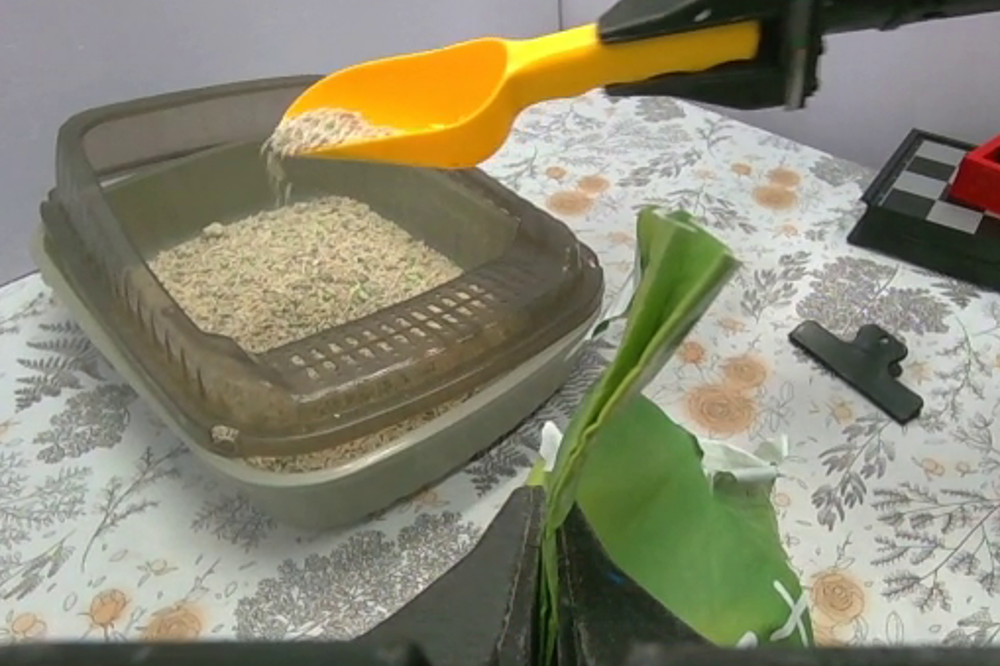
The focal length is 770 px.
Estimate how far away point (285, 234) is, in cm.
59.4
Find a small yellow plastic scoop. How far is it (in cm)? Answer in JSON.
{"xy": [433, 107], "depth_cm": 36.3}
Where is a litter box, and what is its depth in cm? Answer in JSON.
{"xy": [152, 169], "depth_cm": 56.0}
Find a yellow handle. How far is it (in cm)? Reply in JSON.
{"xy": [562, 65], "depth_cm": 34.6}
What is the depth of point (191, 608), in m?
0.383
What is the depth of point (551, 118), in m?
0.780
